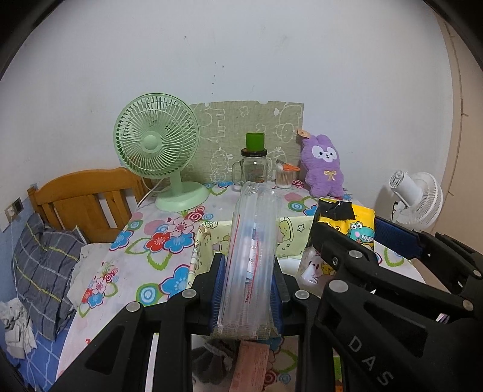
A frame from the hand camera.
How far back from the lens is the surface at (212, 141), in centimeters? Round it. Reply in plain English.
In this image, the depth of the surface at (212, 141) is roughly 59 centimeters.

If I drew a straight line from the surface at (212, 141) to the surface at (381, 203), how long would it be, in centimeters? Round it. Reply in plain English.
The direct distance between the surface at (212, 141) and the surface at (381, 203) works out to 84 centimeters.

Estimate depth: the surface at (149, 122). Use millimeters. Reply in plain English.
Looking through the camera, the surface at (149, 122) is about 333 millimeters away.

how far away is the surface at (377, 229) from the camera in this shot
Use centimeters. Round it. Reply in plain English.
The camera sees the surface at (377, 229) at a depth of 12 centimeters.

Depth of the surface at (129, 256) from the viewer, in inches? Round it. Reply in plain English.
Seen from the camera, the surface at (129, 256) lies at a depth of 14 inches.

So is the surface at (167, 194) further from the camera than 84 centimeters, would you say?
No.

